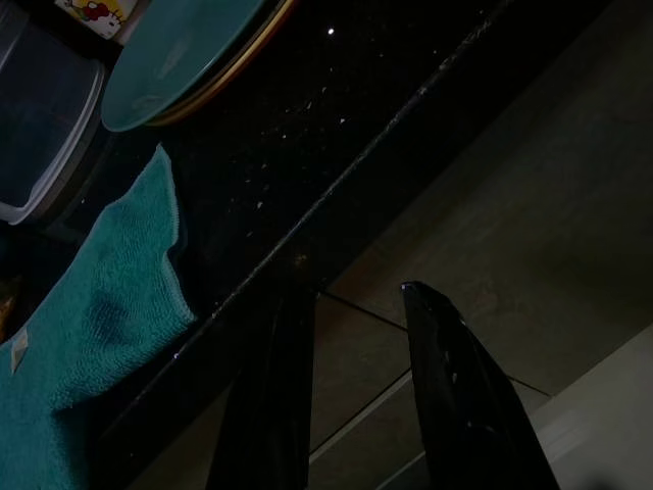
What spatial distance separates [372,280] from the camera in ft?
0.792

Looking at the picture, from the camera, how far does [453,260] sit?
27.0 cm

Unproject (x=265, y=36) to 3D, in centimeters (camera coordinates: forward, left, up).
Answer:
(21.6, 3.0, 10.4)

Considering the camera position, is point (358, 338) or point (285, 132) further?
point (358, 338)

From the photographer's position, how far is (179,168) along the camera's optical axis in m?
0.258

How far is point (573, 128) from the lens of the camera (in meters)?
0.229

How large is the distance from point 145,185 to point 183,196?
5.1cm

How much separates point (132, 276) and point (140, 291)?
2.1 cm

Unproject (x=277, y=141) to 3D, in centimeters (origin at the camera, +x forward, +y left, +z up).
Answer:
(19.6, 2.2, 4.5)

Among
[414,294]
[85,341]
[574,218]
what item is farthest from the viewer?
[574,218]

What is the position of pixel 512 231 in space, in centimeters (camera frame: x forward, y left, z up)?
(27.7, -12.7, 0.3)

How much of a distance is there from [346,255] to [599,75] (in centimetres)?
15.7

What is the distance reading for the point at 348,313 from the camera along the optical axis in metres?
0.256

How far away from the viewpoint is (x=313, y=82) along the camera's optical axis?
0.641ft

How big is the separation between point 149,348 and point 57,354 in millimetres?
63

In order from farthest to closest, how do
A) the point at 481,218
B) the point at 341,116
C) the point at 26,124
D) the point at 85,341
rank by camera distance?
1. the point at 26,124
2. the point at 481,218
3. the point at 85,341
4. the point at 341,116

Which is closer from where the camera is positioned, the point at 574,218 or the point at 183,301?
the point at 183,301

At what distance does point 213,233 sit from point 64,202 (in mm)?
327

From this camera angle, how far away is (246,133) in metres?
0.218

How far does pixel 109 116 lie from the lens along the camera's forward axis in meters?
0.289

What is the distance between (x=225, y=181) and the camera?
21.2 cm

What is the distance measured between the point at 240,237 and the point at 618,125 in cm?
23.3
